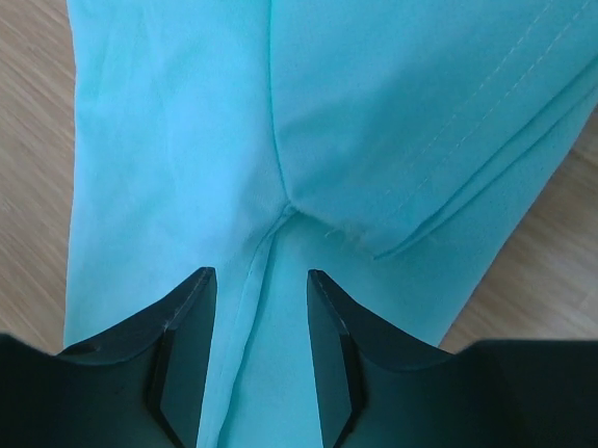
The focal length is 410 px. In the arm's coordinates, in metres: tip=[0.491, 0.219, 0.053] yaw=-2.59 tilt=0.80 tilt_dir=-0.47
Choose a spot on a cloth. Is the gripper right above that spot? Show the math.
Cloth: at (365, 130)
Going straight down, the gripper lands at: (285, 261)
Gap right in the image ≈ 0.032 m
Gap up in the image ≈ 0.052 m
Image right, in the arm's axes = (cos(yaw), sin(yaw)) = (cos(-2.59), sin(-2.59)) = (-0.852, -0.524)
Image up, in the arm's axes = (-sin(yaw), cos(yaw)) = (0.524, -0.852)
Move = gap right * image right + gap up * image up = 0.032 * (-0.852, -0.524) + 0.052 * (0.524, -0.852) = (0.000, -0.061) m
Target = tip + move = (0.491, 0.219) + (0.000, -0.061) = (0.491, 0.158) m
Length of the move = sqrt(0.000^2 + (-0.061)^2) = 0.061 m
Lined up (within 0.02 m)? 0.061 >= 0.02, so no
